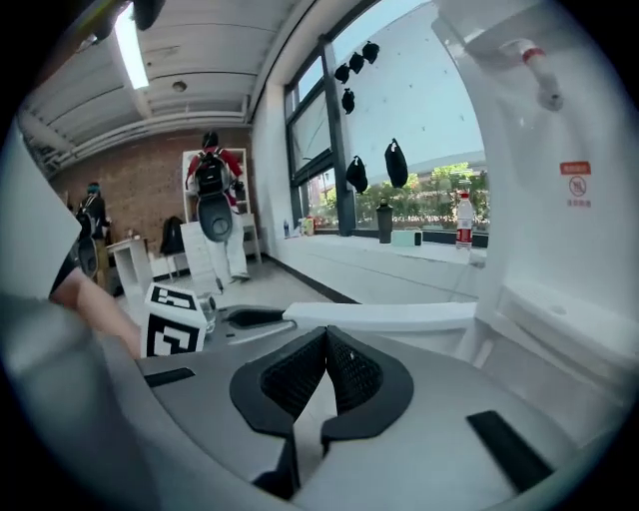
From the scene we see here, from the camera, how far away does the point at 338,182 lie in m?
1.06

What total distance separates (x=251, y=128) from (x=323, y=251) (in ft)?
9.95

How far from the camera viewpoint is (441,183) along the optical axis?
1.948 ft

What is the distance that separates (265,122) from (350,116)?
4.433ft

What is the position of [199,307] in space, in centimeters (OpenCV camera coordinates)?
(-13.9, 5.8, 13.0)

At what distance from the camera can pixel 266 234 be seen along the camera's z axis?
85.35 inches

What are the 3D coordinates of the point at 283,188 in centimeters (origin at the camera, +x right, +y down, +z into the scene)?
(-54.2, -82.4, 175.0)

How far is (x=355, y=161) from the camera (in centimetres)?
97.1

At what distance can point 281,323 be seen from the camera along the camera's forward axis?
19.2 centimetres

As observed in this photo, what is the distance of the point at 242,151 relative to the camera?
1.99 meters

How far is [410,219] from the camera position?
2.555ft

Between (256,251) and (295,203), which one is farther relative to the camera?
(256,251)

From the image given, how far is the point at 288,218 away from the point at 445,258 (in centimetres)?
173.5

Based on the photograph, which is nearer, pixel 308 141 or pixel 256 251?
pixel 308 141

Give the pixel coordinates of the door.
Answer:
(389, 317)

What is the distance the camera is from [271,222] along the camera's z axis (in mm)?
1844

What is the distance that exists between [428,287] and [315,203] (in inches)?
54.37

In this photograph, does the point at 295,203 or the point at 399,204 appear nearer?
the point at 399,204
